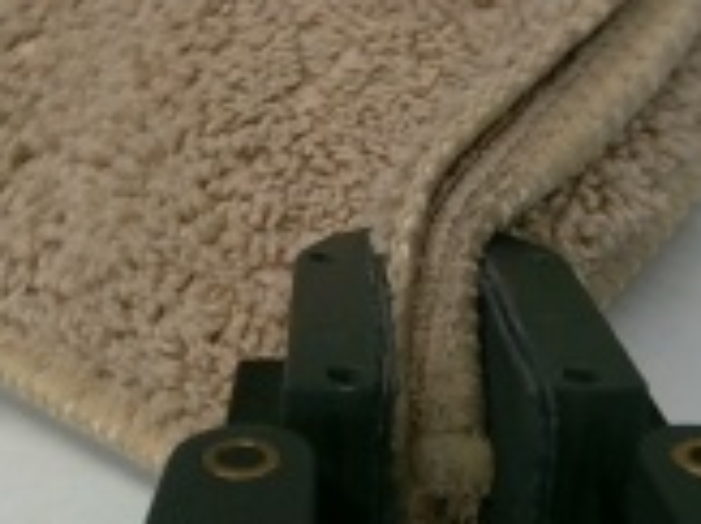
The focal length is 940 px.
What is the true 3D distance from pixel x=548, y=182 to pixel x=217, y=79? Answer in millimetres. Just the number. 56
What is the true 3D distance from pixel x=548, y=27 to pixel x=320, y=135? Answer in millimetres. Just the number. 32
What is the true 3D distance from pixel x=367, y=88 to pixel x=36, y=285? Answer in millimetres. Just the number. 53
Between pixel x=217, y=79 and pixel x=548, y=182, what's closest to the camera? pixel x=548, y=182
